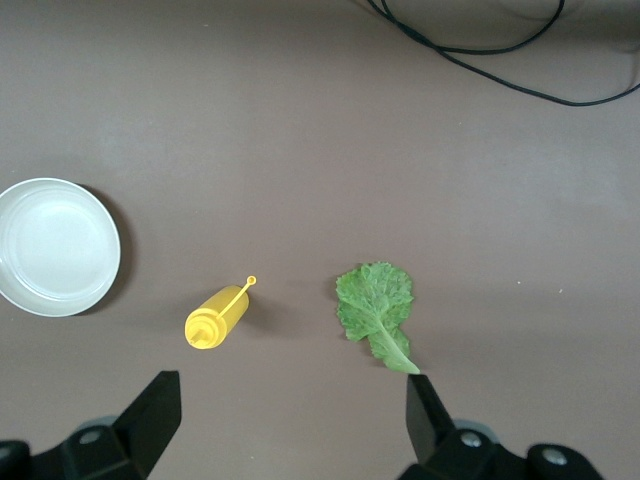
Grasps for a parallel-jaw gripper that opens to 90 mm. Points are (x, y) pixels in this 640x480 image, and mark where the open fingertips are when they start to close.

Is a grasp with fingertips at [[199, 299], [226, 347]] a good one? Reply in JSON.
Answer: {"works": true}

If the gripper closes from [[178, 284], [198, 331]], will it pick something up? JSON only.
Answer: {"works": false, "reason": "finger_hits_object"}

